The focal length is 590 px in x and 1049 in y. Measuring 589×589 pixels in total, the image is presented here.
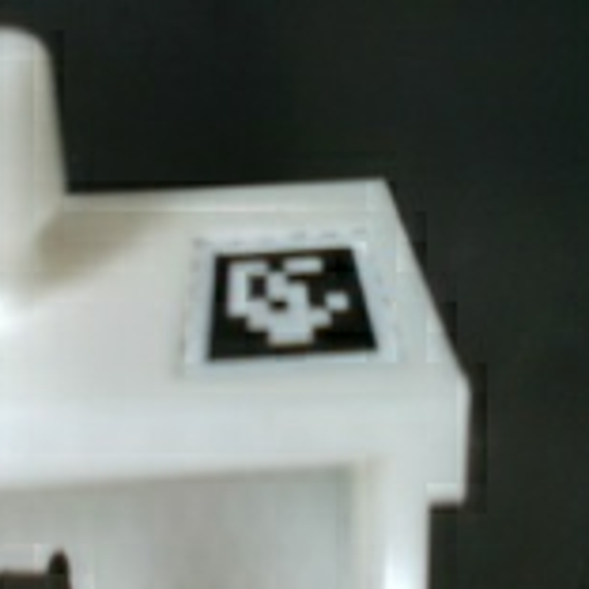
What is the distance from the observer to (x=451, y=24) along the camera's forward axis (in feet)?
0.475

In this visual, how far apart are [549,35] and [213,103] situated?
82mm

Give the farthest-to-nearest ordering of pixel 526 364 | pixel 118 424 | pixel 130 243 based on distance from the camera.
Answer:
1. pixel 526 364
2. pixel 130 243
3. pixel 118 424

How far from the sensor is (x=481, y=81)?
0.488 feet

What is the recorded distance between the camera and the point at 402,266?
84 mm

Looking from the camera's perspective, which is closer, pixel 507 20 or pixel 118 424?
pixel 118 424

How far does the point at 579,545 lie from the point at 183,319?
0.512 ft

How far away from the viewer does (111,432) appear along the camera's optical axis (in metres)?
0.065

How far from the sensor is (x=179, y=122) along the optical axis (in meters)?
0.147

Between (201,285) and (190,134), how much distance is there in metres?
0.071

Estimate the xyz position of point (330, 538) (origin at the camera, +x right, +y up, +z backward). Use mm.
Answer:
(7, -27, -116)

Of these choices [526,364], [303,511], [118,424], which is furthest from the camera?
[526,364]

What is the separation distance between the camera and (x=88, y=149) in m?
0.147

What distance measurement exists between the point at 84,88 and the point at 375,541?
0.103m

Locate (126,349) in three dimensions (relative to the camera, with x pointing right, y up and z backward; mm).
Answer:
(-20, -4, -72)

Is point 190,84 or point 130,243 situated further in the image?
point 190,84

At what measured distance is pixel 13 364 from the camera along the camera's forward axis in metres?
0.070

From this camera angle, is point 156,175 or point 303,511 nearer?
point 303,511

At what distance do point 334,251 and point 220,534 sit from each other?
0.144 feet

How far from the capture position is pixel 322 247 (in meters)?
0.088

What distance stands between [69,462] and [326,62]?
0.096 meters

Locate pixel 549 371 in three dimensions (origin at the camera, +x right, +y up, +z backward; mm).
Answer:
(72, -12, -171)

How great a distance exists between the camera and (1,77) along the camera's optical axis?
0.218 feet
